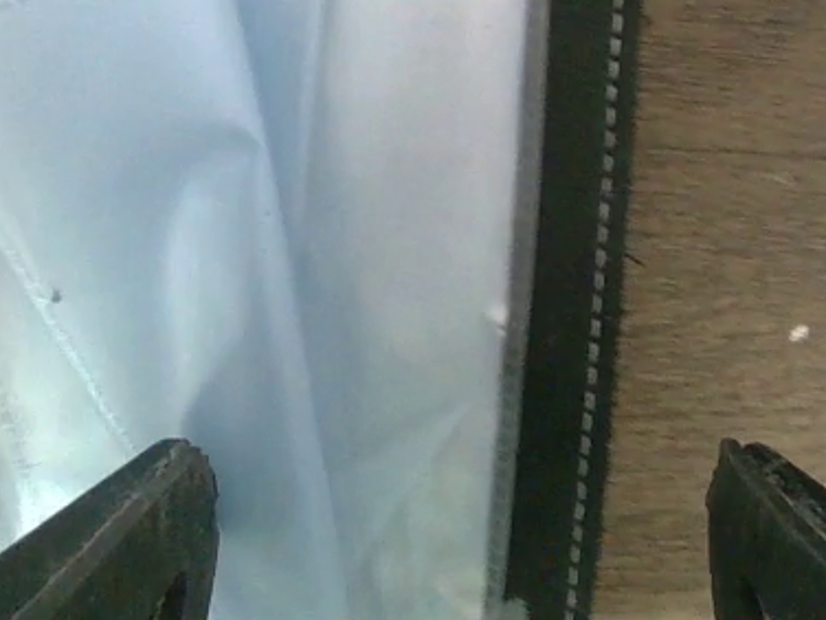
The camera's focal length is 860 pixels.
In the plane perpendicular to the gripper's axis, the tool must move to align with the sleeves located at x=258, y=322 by 0.025 meters to the left and 0.014 meters up.
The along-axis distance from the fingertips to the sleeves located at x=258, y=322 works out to 0.014 meters.
